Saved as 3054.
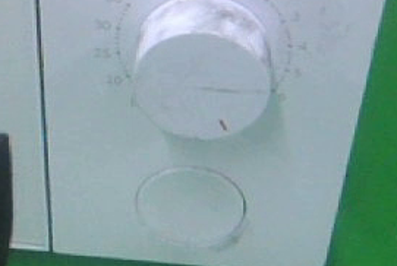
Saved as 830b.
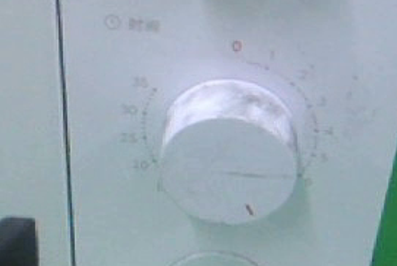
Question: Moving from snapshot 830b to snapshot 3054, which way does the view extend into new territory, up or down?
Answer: Down

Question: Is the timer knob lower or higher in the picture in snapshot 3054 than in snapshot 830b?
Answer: Higher

